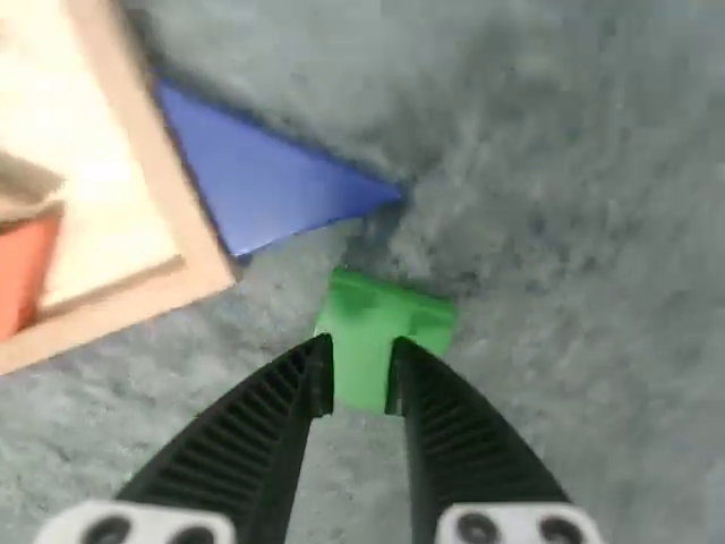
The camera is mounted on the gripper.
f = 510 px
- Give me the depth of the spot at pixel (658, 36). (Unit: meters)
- It's 0.121 m away.
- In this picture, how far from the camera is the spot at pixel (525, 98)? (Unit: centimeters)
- 12.7 cm or so.
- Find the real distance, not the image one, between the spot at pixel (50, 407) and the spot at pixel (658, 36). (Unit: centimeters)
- Close to 20.0 cm.
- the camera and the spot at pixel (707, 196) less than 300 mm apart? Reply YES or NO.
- YES
